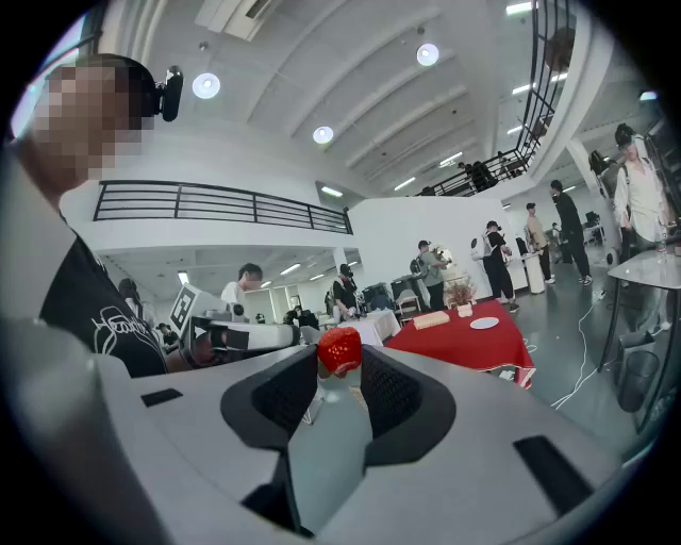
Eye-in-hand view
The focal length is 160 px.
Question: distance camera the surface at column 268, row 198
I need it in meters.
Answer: Maybe 3.437 meters.

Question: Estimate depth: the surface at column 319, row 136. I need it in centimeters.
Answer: Depth: 346.2 centimeters.

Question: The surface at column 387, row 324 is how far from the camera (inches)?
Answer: It's roughly 88.0 inches from the lens.

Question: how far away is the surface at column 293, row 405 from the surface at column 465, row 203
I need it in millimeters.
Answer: Around 4441 millimeters.

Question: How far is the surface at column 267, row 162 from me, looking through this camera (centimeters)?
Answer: That's 359.8 centimeters.

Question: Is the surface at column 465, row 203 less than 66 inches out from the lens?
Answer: no

